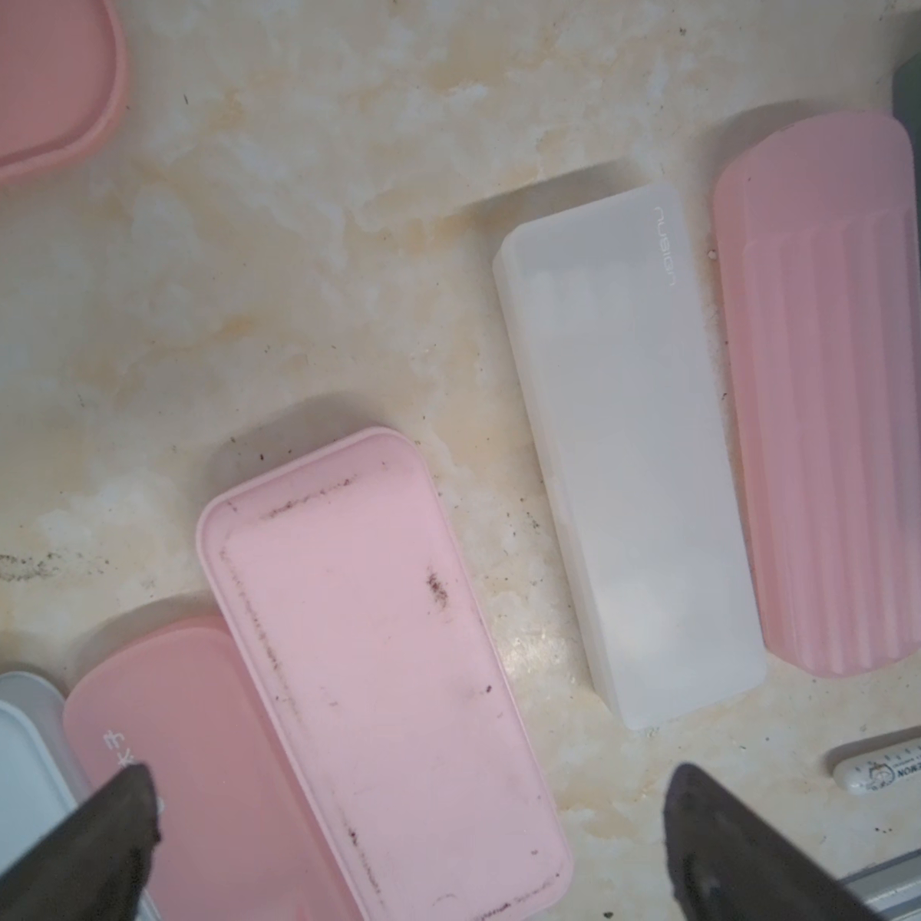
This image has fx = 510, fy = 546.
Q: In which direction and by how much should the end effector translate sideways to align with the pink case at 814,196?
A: 6.7 in right
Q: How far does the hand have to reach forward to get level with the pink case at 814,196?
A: 6.7 in
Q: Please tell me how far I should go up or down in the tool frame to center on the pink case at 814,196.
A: 3.6 in up
